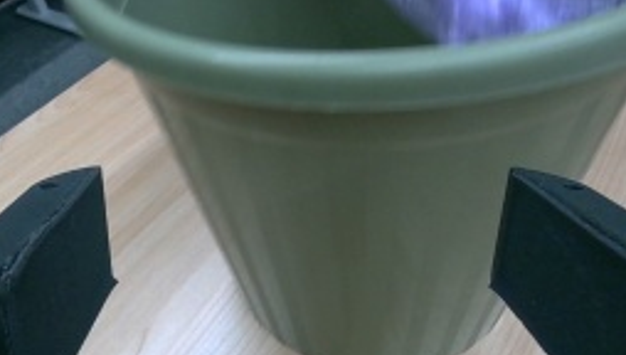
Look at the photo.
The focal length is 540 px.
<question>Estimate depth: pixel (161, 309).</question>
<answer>approximately 30.5 centimetres</answer>
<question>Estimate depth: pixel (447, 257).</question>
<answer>approximately 19.2 centimetres</answer>
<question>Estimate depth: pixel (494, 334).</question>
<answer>approximately 28.3 centimetres</answer>
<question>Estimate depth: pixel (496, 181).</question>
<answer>approximately 16.4 centimetres</answer>
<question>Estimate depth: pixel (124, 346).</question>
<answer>approximately 28.9 centimetres</answer>
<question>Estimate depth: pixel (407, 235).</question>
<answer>approximately 17.8 centimetres</answer>
